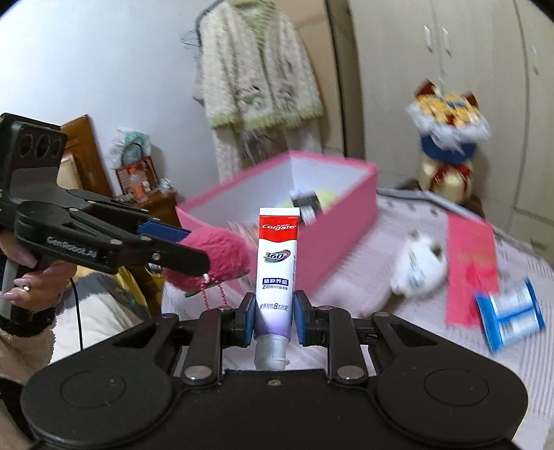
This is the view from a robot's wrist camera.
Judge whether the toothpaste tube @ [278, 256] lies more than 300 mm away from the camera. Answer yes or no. no
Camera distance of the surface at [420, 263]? roughly 27 cm
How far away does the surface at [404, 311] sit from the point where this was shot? roughly 29 cm
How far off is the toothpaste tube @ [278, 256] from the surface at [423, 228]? roughly 39 cm
